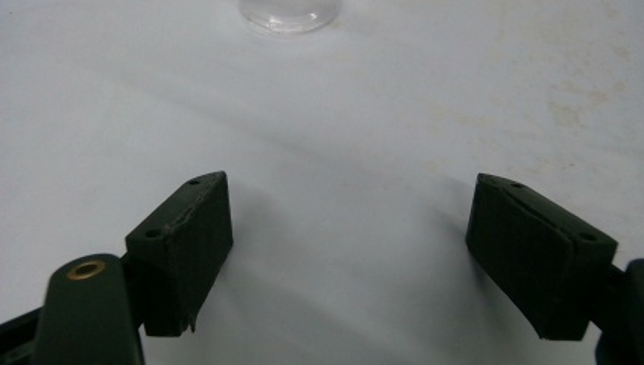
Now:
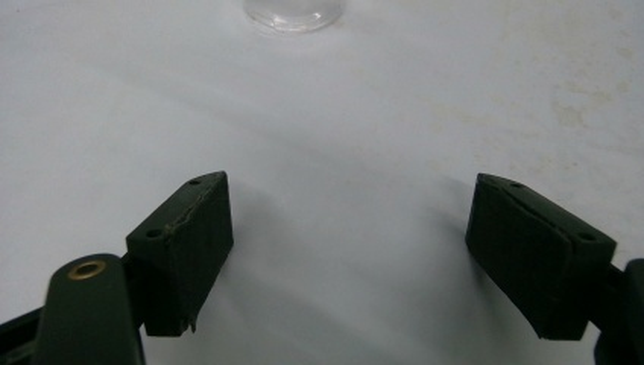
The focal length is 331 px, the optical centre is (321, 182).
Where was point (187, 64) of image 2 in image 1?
[183, 66]
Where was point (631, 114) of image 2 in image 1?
[628, 114]
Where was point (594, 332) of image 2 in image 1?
[595, 332]
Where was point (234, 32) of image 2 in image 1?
[230, 33]
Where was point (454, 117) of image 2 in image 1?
[451, 118]
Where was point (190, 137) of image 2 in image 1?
[186, 140]
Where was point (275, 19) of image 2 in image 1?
[271, 19]
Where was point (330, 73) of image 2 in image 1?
[326, 74]
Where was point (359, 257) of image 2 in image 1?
[356, 260]
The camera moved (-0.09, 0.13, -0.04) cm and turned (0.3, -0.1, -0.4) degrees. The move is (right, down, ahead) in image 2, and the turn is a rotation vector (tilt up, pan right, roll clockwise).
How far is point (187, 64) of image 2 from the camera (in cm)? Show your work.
Match in image 1: (183, 66)
Lens distortion: small
With the camera's turn undone = (183, 66) rotated by (-0.3, 0.1, 0.4) degrees = (185, 67)
Parallax in y = 67 − 64 = 3 px, too small to triangulate
Depth ≈ 13.9 cm
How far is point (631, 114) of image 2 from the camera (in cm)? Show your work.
Match in image 1: (628, 114)
Lens distortion: small
With the camera's turn undone = (628, 114) rotated by (-0.3, 0.1, 0.4) degrees = (629, 118)
Parallax in y = 118 − 114 = 4 px, too small to triangulate
Depth ≈ 12.8 cm
